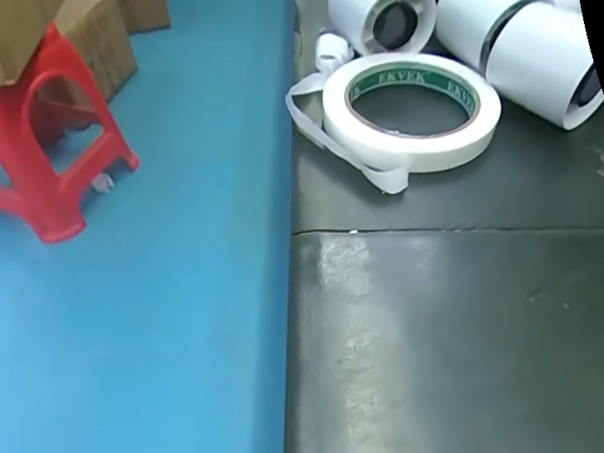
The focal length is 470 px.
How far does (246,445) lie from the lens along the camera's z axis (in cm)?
125.2

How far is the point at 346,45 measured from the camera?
33.5 centimetres

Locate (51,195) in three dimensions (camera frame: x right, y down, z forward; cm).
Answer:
(-56.6, -7.1, 106.0)

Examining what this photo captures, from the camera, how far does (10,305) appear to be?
1.22 metres

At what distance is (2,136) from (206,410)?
814mm

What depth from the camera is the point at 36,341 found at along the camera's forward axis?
4.046ft

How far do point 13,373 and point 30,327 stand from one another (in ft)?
0.42

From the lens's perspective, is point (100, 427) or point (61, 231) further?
point (100, 427)

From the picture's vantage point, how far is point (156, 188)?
1241 millimetres

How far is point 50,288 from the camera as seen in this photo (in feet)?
4.03

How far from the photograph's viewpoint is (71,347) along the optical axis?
1.25m

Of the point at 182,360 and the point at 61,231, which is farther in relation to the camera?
the point at 182,360

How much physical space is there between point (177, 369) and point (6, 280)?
19.51 inches

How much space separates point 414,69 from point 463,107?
4.2 cm

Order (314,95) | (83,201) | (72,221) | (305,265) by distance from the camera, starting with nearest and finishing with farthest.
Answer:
(305,265), (314,95), (72,221), (83,201)

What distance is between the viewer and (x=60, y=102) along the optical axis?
4.021ft

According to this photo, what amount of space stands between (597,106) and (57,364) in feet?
4.40

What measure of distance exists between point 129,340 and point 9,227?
409 mm

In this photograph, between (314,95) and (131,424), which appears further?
(131,424)

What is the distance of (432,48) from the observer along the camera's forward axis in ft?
1.11

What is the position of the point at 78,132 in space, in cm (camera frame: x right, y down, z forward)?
(-62.7, -26.3, 131.8)

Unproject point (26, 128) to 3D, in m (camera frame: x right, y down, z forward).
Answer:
(-0.551, -0.196, 0.937)

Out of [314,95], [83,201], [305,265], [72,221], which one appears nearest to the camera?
[305,265]
